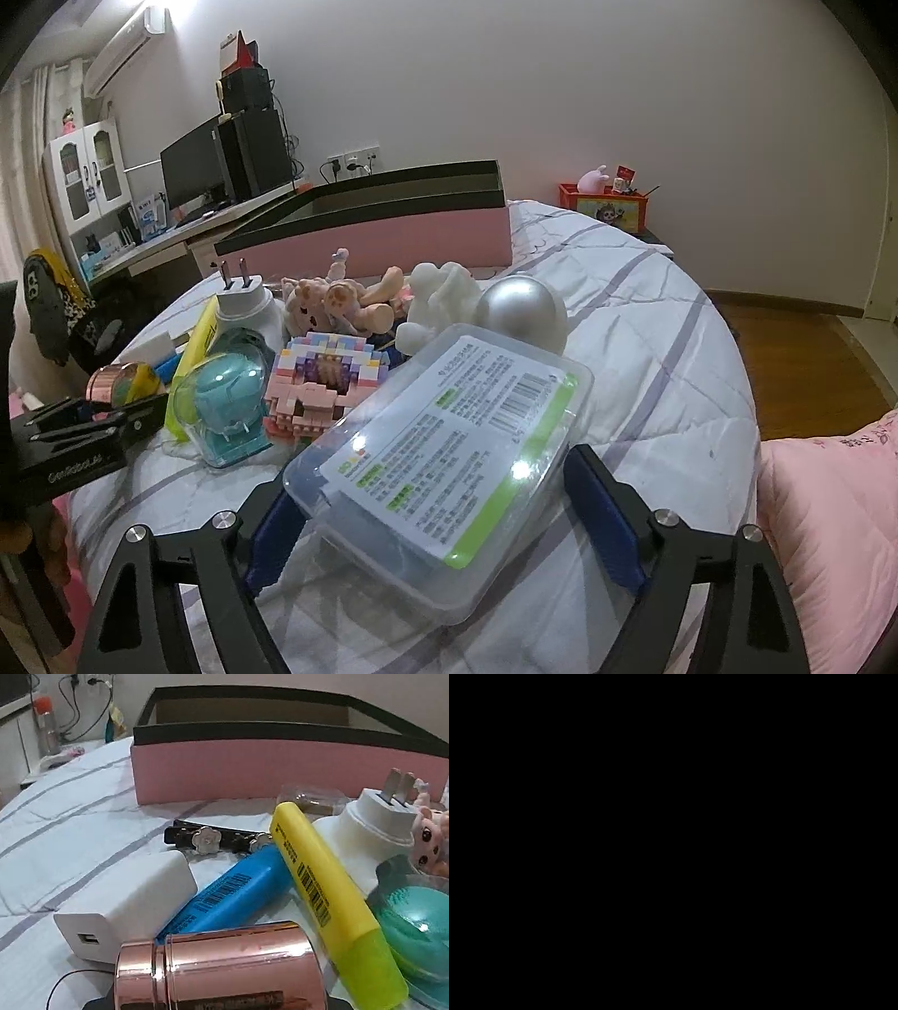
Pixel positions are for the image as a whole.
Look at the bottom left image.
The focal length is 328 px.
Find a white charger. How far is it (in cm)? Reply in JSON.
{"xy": [127, 919], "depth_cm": 11.0}
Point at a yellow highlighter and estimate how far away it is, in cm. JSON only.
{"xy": [334, 902], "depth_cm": 12.0}
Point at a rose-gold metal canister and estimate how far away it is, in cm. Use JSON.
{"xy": [222, 1004], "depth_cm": 7.7}
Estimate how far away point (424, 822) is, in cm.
15.2
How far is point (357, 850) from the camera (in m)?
0.134
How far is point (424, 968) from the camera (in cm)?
10.4
